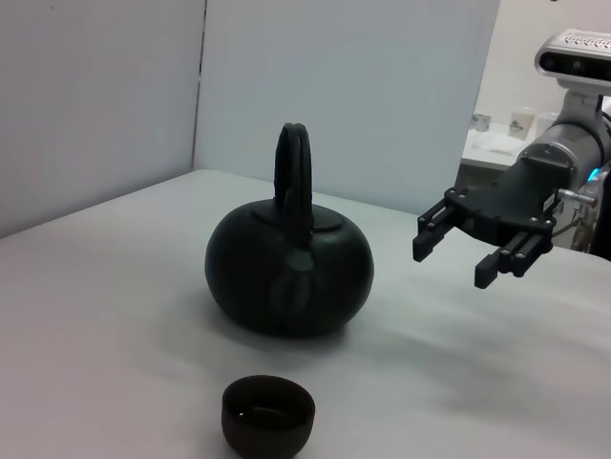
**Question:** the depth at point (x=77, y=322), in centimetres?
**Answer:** Point (x=77, y=322) sits about 42.7 cm away.

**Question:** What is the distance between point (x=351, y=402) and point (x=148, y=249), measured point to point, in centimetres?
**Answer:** Just about 28.4 cm.

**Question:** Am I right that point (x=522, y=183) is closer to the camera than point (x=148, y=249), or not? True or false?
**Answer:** true

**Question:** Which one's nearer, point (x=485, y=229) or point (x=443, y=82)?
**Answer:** Point (x=485, y=229) is the nearer one.

